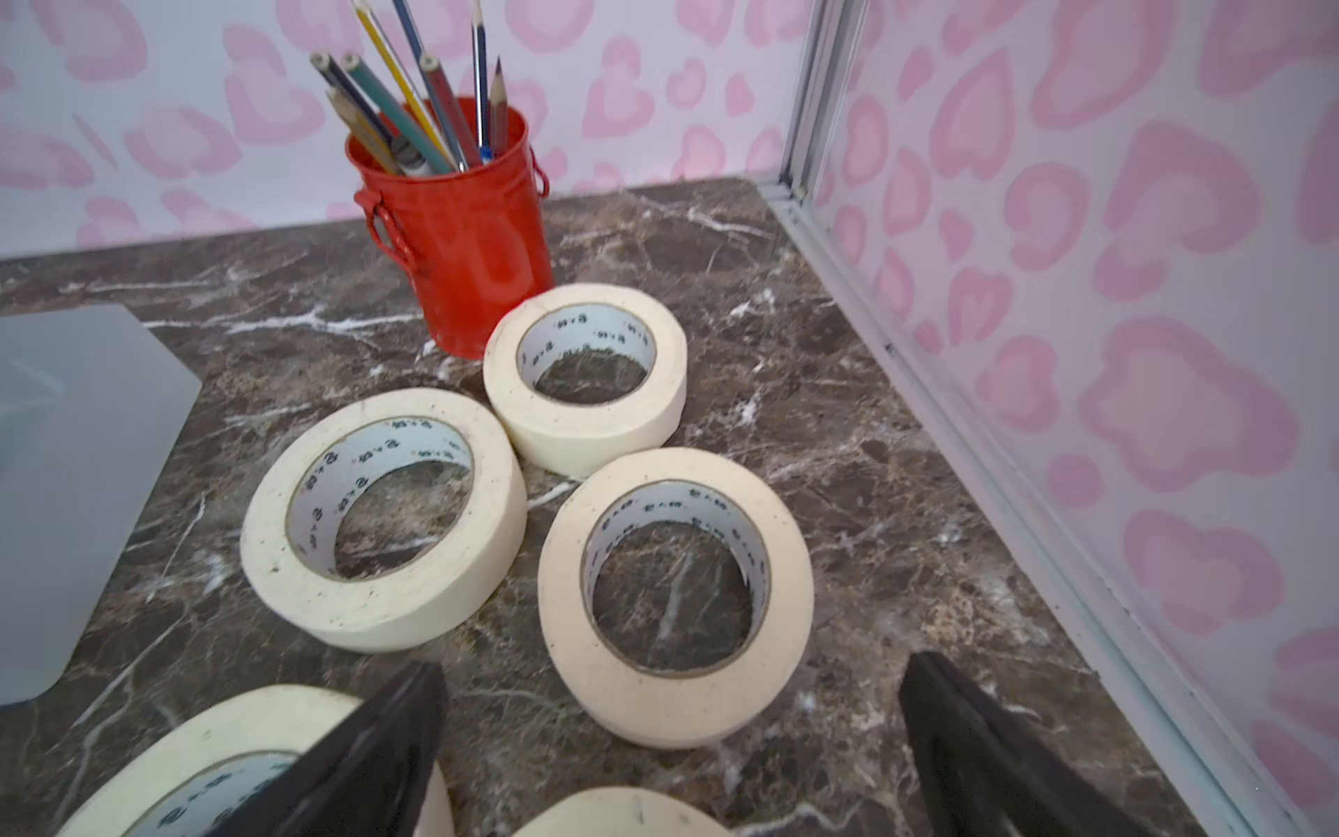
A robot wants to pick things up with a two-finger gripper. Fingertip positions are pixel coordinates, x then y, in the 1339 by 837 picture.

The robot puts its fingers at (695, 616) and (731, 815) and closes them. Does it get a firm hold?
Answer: Yes

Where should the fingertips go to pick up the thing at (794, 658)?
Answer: [[729, 602], [821, 617]]

